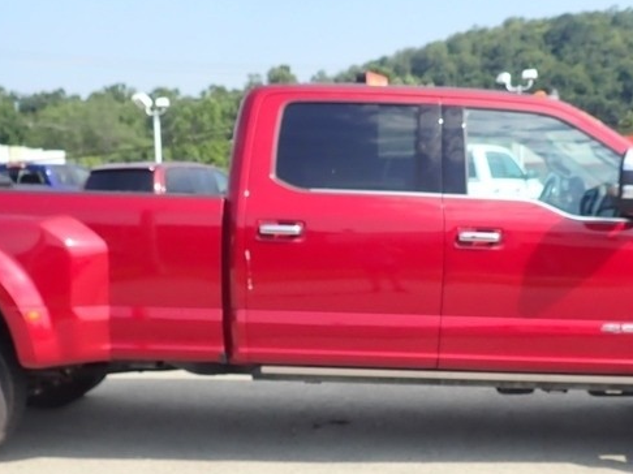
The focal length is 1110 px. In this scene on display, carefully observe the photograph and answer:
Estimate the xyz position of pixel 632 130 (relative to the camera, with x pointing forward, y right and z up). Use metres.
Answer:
(59.57, 17.04, 5.73)

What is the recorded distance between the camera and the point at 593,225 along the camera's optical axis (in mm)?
5543

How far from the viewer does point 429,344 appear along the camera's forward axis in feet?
18.7

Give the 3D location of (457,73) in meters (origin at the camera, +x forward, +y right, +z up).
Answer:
(17.95, 2.28, 2.64)

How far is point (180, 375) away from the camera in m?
8.83

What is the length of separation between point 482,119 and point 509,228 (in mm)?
615

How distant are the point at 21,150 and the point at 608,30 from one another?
137 feet

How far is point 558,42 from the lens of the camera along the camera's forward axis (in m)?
32.4

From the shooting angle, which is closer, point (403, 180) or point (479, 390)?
point (403, 180)

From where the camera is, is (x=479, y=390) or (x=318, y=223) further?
(x=479, y=390)

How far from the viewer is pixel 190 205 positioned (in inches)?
227

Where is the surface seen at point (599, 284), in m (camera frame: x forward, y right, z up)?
(5.56, 1.43, -0.24)

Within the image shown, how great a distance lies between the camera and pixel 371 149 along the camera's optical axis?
580cm

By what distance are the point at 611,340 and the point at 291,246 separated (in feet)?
5.58

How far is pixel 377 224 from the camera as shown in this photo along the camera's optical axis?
18.4 ft

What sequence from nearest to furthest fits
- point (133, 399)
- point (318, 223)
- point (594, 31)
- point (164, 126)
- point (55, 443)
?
point (318, 223)
point (55, 443)
point (133, 399)
point (594, 31)
point (164, 126)

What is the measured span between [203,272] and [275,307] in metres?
0.41

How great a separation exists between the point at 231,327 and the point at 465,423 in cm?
191

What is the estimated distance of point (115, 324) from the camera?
5.87m

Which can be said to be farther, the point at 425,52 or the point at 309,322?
the point at 425,52

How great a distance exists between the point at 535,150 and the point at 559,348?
40.3 inches

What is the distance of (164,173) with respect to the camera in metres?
14.1

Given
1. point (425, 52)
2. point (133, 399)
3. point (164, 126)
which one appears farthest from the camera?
point (164, 126)
